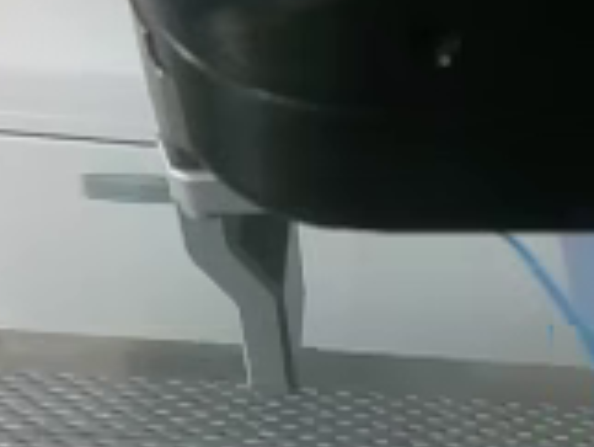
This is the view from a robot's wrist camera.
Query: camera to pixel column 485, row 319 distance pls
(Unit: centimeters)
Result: 118
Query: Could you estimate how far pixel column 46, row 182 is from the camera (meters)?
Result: 1.16
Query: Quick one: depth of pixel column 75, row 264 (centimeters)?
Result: 118
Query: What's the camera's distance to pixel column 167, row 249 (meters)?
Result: 1.17
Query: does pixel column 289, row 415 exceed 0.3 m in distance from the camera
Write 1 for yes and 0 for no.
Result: 1
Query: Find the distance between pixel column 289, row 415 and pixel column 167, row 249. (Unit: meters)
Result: 0.58
